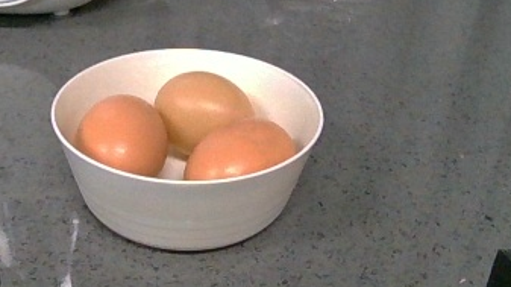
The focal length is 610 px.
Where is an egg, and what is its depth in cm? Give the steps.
Position in the image: (123, 135)
Edges: (83, 116), (167, 147)
Size in pixels = sqrt((167 - 83)**2 + (147 - 116)**2) = 90 px
True size ~ 4.1 cm
Depth = focal length * true size / size in pixels = 610 * 4.1 / 90 = 27.8 cm
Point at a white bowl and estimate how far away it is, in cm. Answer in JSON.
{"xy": [163, 211], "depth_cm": 23.5}
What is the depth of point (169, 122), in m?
0.293
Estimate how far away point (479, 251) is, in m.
0.261
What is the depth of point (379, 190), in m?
0.298
